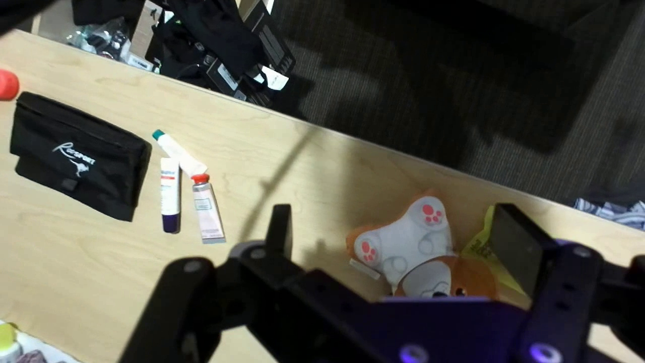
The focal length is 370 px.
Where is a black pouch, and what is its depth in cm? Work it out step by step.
Pixel: (78, 156)
Endpoints: (12, 126), (142, 184)
Span in the image = √((142 − 12)² + (184 − 126)²) = 142 px
Actual span ≈ 16.7 cm
Depth = focal length × actual span ÷ span in the image = 370 × 16.7 ÷ 142 = 43.5 cm
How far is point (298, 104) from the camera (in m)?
1.158
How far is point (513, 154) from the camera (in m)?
1.054
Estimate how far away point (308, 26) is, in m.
1.122
